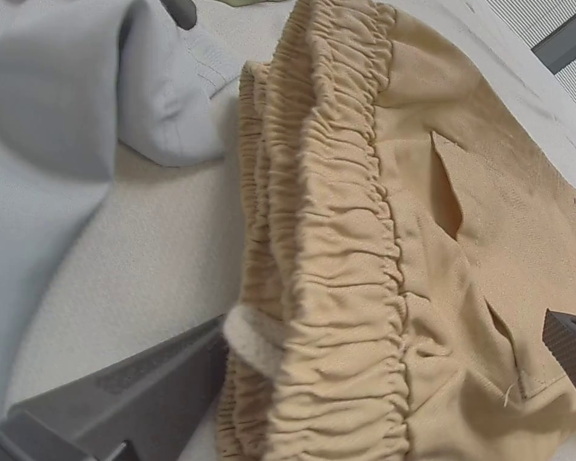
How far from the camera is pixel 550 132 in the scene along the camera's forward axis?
0.35 meters

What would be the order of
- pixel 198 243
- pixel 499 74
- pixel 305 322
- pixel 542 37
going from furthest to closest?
pixel 542 37
pixel 499 74
pixel 198 243
pixel 305 322

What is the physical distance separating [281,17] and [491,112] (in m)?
0.14

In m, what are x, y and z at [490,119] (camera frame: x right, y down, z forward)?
(0.114, -0.062, 0.145)

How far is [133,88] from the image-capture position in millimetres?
81

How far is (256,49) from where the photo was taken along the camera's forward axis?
0.14 meters

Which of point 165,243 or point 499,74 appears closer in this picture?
point 165,243

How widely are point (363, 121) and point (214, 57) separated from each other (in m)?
0.08

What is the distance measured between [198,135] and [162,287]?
5.1cm

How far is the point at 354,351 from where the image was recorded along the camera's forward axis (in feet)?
0.20

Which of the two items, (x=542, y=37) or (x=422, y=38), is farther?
(x=542, y=37)

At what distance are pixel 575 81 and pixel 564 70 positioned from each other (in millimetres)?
97

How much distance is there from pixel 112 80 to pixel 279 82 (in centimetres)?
4.7

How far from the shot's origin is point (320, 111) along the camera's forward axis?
0.245 ft

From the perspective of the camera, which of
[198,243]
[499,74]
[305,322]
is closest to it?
[305,322]

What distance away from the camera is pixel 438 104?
0.374 ft

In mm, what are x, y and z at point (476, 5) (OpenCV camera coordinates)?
(426, -539, 527)

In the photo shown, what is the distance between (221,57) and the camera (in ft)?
0.41

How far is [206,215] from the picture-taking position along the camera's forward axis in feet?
0.36

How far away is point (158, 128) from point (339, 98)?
2.19 inches

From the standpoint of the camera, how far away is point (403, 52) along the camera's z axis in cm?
9.3

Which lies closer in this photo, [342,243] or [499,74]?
[342,243]

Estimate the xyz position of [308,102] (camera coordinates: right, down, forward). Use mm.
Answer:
(5, -37, 86)
